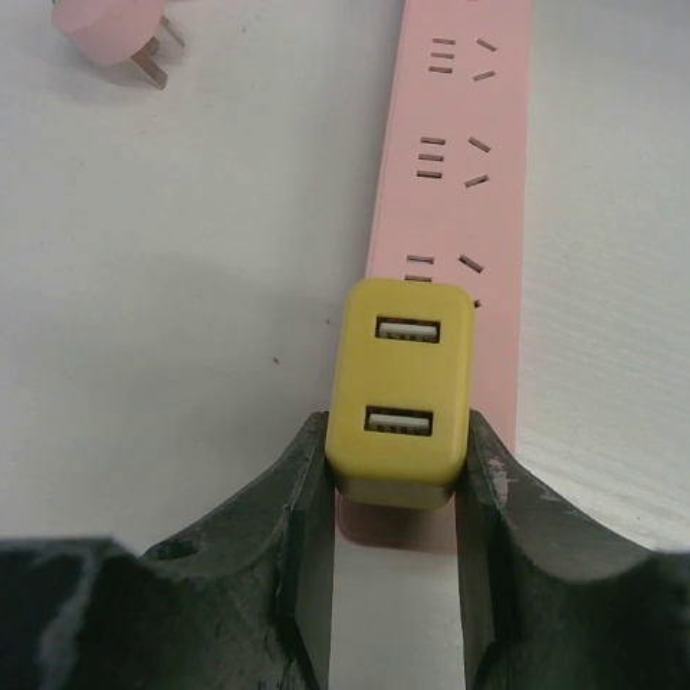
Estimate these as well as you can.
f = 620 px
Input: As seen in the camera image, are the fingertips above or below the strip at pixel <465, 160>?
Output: Below
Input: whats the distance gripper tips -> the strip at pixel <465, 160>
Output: 86mm
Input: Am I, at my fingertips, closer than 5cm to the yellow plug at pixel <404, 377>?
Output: Yes
